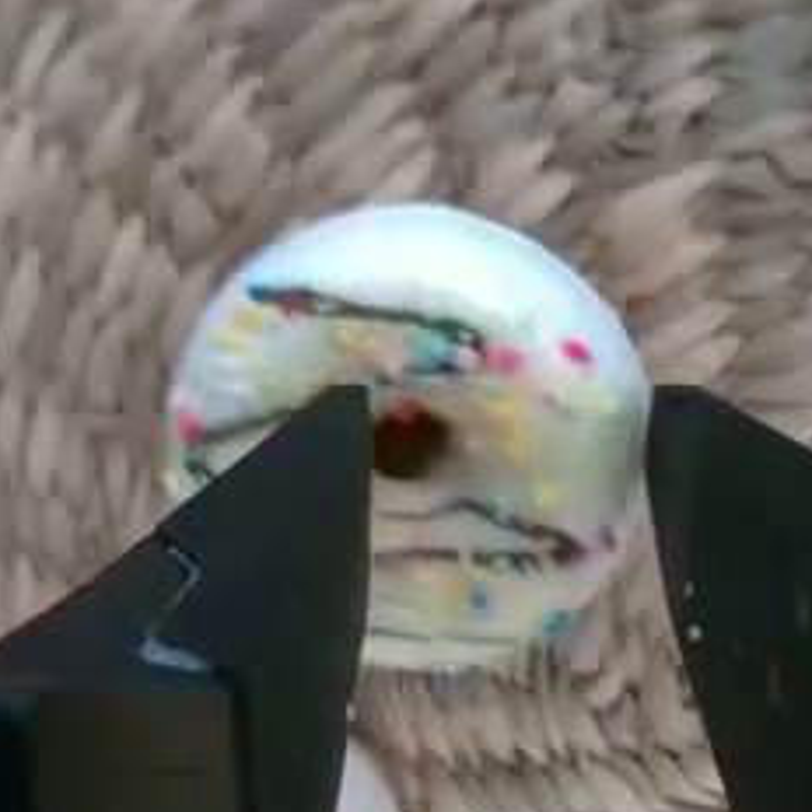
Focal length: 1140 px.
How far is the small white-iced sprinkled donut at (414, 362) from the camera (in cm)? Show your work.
Real size ~ 4.7 cm
Edge pixels: (240, 268), (607, 583)
Size in pixels = sqrt((607 - 240)**2 + (583 - 268)**2) = 484 px
Depth = focal length * real size / size in pixels = 1140 * 4.7 / 484 = 11.1 cm
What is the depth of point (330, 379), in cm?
10.8
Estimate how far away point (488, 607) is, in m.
0.111
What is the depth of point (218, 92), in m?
0.122
